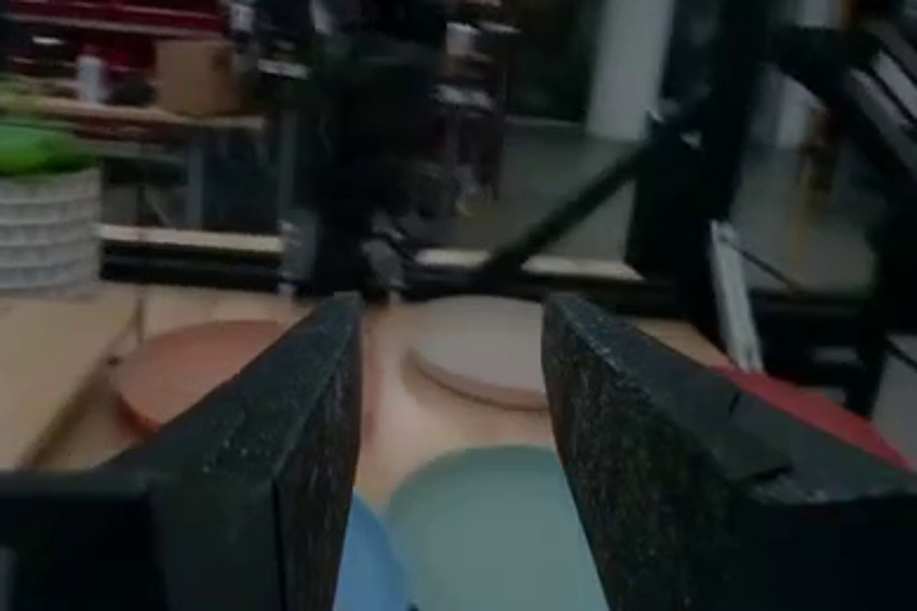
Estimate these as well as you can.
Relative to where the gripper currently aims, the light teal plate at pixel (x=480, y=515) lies one inch to the right and ten inches down.
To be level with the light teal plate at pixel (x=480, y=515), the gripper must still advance ten inches.
